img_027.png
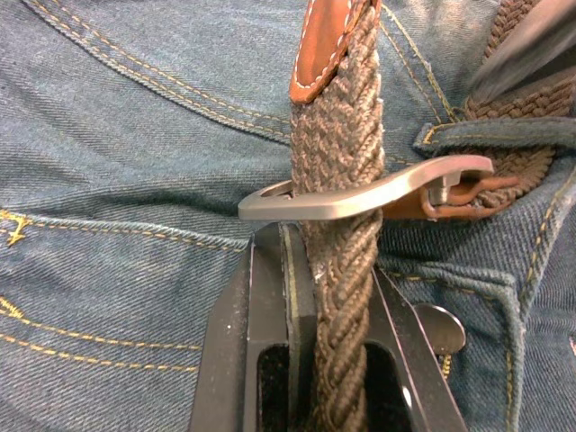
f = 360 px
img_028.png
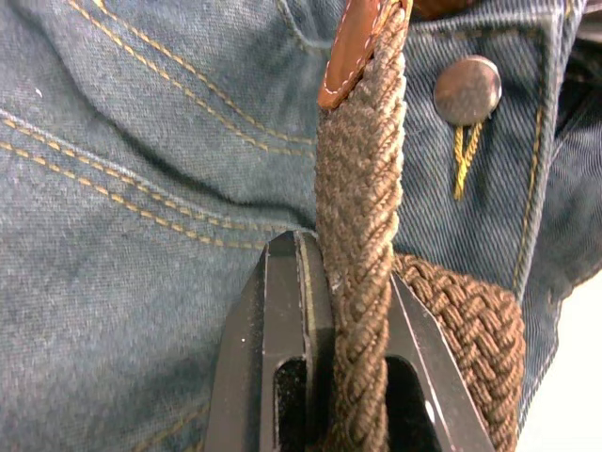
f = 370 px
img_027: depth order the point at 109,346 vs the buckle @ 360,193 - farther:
the point at 109,346
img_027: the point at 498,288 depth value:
78 mm
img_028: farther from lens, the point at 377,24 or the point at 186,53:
the point at 186,53
